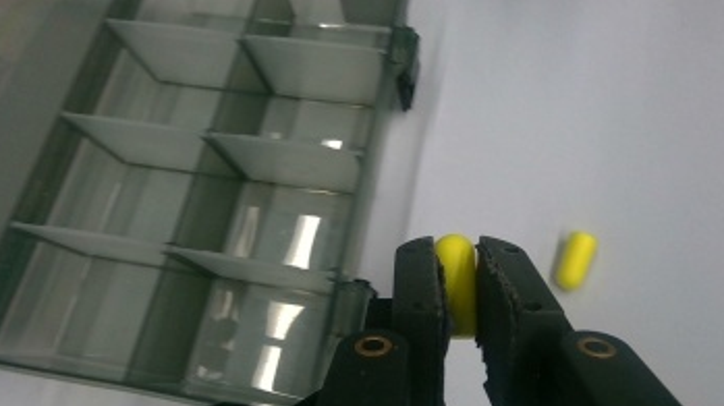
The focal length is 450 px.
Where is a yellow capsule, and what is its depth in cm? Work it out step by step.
Location: (455, 282)
Opposite edges: (452, 234), (471, 335)
Size in pixels = sqrt((471 - 452)**2 + (335 - 234)**2) = 103 px
Actual size ~ 2.1 cm
Depth = focal length * actual size / size in pixels = 450 * 2.1 / 103 = 9.2 cm
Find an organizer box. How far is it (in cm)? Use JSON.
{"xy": [185, 206], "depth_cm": 17.2}
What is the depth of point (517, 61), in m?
0.235
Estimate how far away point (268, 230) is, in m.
0.209
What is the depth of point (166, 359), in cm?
17.2
